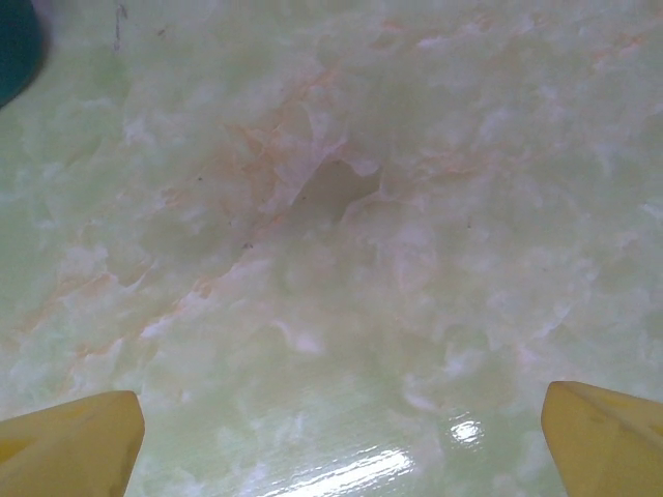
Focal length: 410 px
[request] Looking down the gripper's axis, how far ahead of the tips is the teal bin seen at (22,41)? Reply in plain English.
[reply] In the gripper's forward direction, the gap from the tips to the teal bin seen at (22,41) measures 14.3 centimeters.
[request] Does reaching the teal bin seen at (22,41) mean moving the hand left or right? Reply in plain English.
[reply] Relative to the end effector, the teal bin seen at (22,41) falls on the left.
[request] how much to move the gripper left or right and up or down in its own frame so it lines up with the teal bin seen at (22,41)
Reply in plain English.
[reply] To line the gripper up with the teal bin seen at (22,41) in its own frame, it should move 14.9 centimeters left and 8.2 centimeters up.
